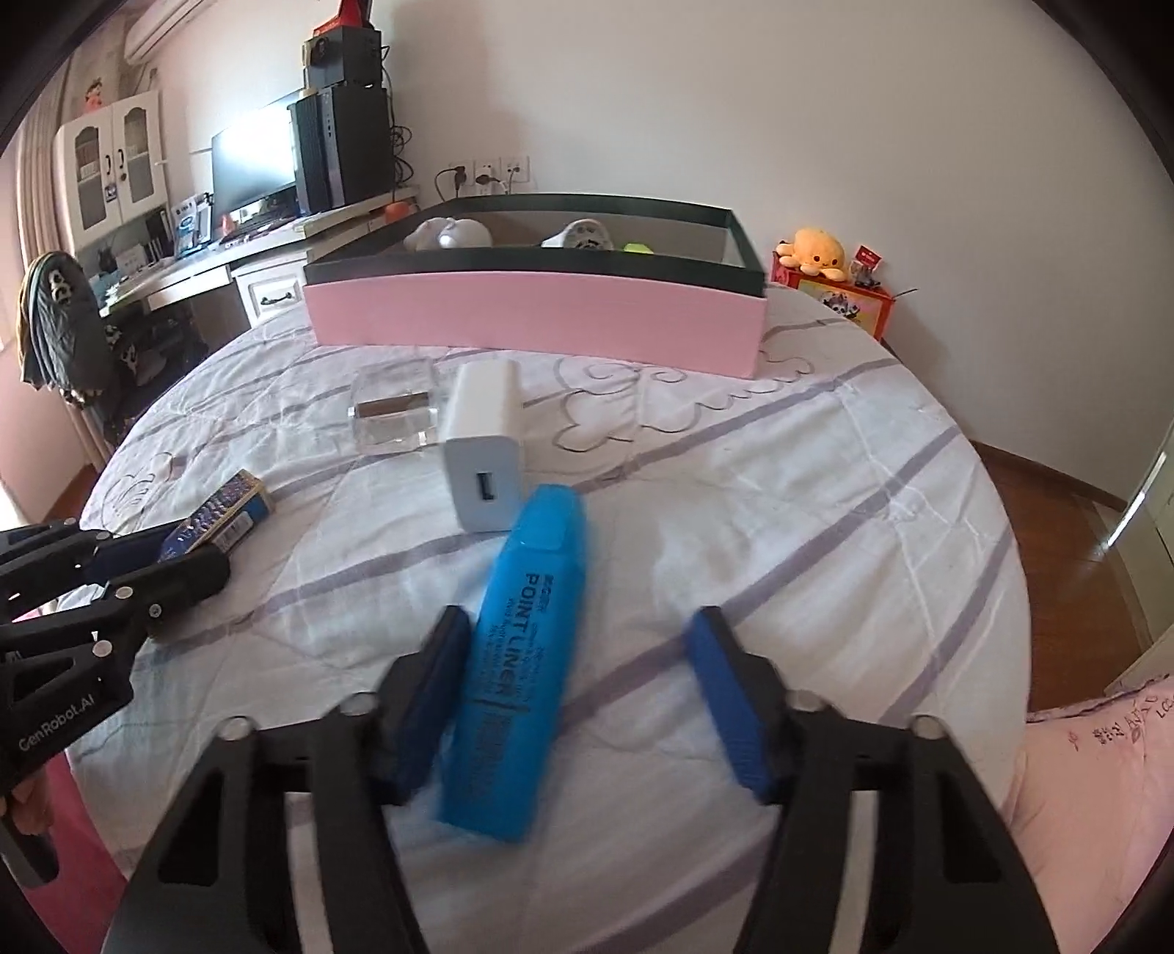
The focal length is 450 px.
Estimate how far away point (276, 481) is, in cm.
16.2
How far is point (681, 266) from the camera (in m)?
0.19
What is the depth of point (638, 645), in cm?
11.6
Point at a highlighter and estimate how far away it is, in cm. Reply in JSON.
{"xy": [524, 645], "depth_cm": 10.4}
